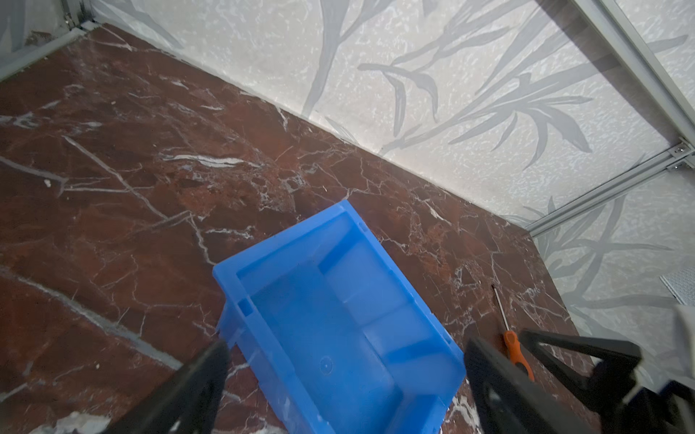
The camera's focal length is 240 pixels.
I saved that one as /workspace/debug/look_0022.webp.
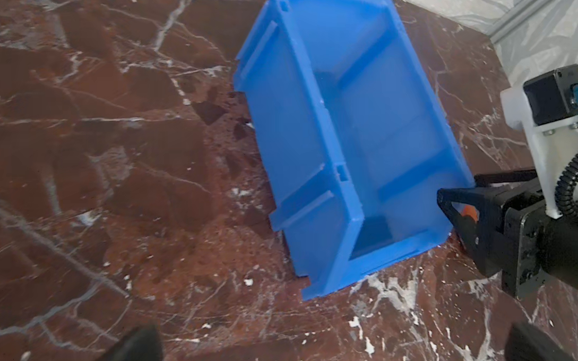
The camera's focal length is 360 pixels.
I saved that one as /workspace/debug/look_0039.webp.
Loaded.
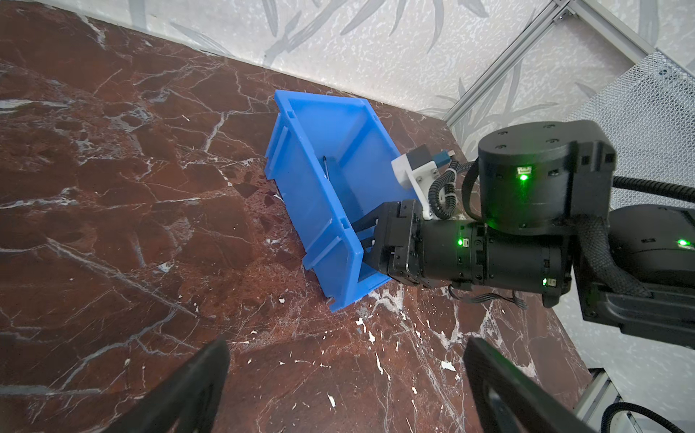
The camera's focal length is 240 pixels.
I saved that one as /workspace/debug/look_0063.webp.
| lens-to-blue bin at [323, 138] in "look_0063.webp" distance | 15.1 inches |
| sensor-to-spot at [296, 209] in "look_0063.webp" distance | 12.6 inches |
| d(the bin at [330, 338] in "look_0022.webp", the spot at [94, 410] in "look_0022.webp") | 8.2 inches |
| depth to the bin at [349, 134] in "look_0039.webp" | 16.3 inches |
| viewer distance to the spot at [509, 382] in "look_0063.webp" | 2.7 inches |
